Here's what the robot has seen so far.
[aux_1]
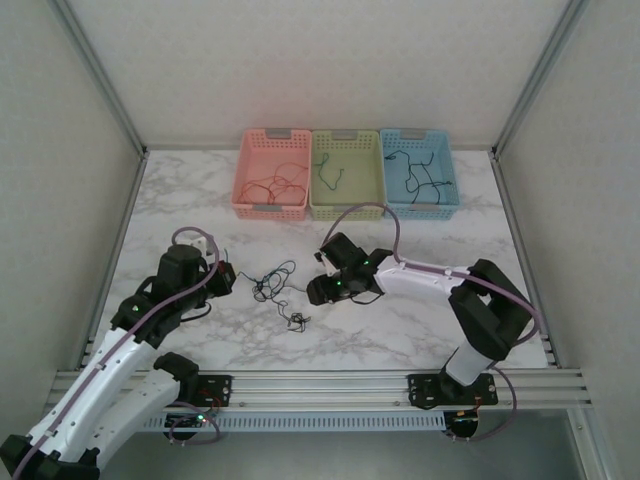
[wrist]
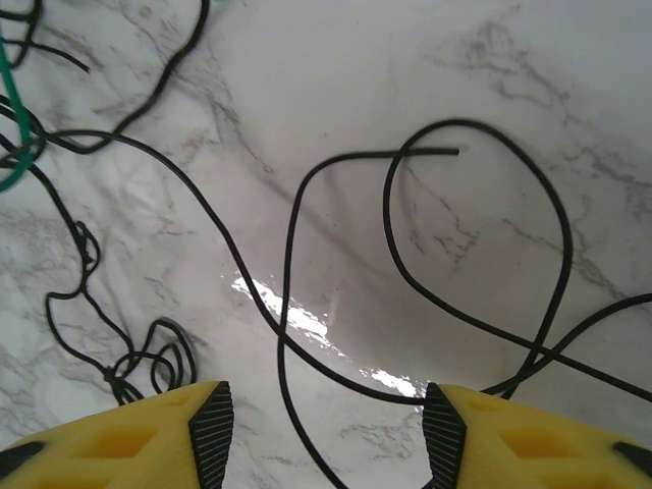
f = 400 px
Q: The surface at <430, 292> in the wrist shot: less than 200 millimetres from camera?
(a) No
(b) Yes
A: (b)
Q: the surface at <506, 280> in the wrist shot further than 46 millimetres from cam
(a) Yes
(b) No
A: (a)
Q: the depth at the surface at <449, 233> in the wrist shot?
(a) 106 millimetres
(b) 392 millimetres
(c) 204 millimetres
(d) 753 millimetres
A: (a)
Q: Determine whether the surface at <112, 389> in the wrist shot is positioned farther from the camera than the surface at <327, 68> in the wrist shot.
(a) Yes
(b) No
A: (a)
